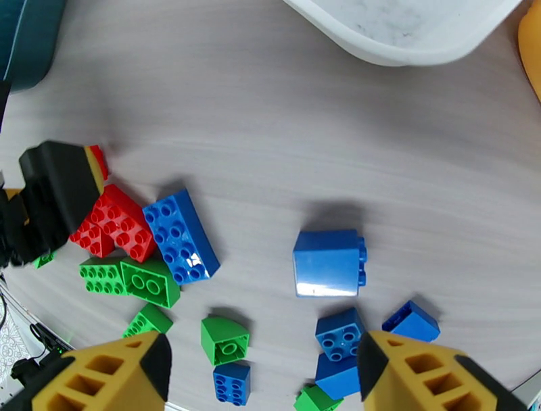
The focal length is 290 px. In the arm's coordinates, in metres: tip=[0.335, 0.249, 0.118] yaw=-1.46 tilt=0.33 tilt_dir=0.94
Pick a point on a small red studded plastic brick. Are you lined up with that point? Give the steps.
Small red studded plastic brick: pixel (121, 219)
Where the gripper would land: (304, 262)
Error right in the picture ~ -0.144 m
Error up in the picture ~ 0.012 m
Picture right, in the arm's axes = (cos(yaw), sin(yaw)) = (cos(-1.46), sin(-1.46)) = (0.111, -0.994)
Picture up, in the arm's axes = (-sin(yaw), cos(yaw)) = (0.994, 0.111)
Move = error right * picture right + error up * picture up = -0.144 * (0.111, -0.994) + 0.012 * (0.994, 0.111) = (-0.004, 0.144) m
Goal = tip + move = (0.335, 0.249) + (-0.004, 0.144) = (0.331, 0.393) m
Length of the move = sqrt((-0.004)**2 + 0.144**2) = 0.144 m
Lined up (within 0.02 m)? 0.144 >= 0.02, so no
